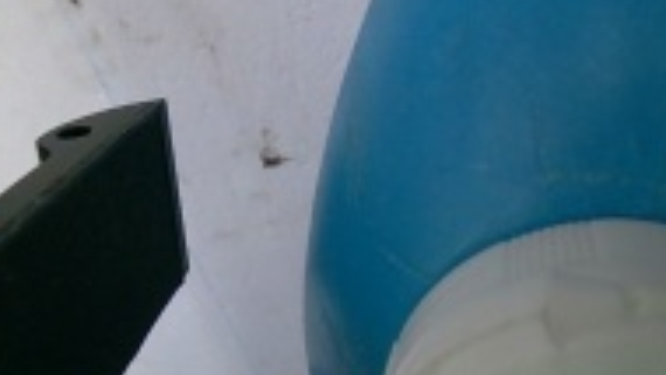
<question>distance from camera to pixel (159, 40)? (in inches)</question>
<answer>9.8</answer>
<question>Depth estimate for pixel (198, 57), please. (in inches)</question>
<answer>9.8</answer>
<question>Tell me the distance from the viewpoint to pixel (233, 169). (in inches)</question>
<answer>10.3</answer>
